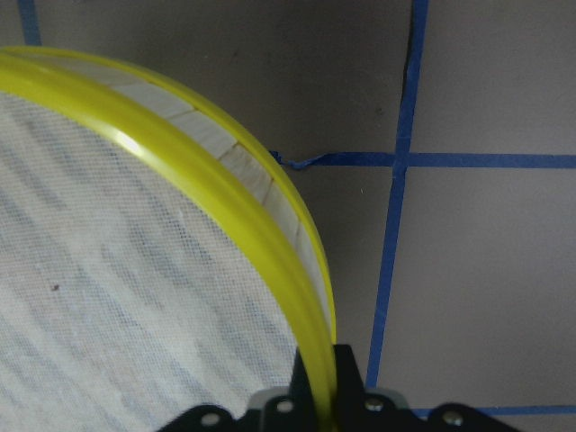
the point at [410, 418] distance from lens - 10.8 centimeters.
camera depth of the point at [190, 23] - 25.3 centimeters.
range to the point at [211, 97] - 27.0 centimeters.
camera range to the point at [245, 382] - 16.1 centimeters.
est. distance the point at [211, 97] to the point at [410, 418] - 22.3 centimeters.
